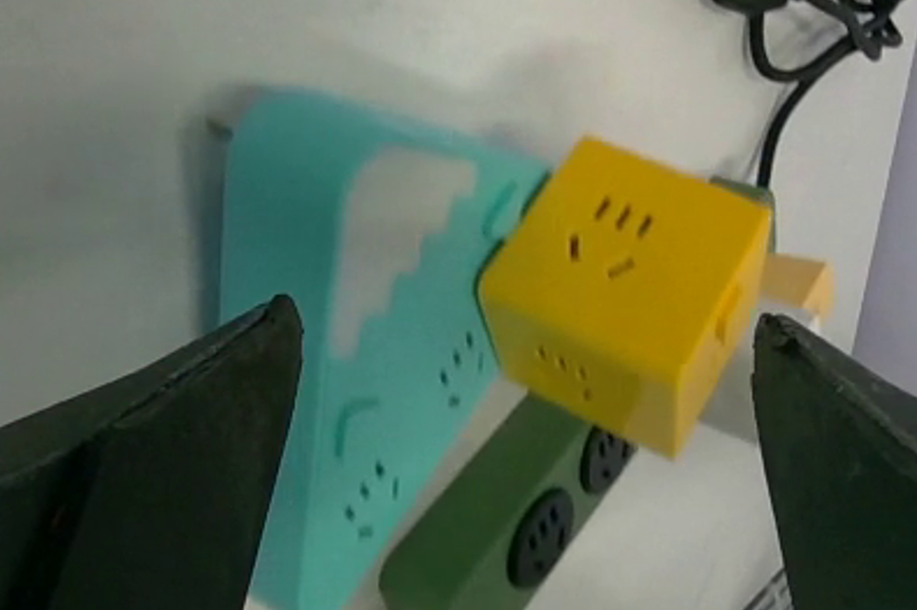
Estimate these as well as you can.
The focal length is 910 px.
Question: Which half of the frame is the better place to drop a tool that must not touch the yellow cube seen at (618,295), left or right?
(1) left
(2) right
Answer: (1) left

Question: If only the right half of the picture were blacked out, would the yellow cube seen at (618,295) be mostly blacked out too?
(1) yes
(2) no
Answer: (1) yes

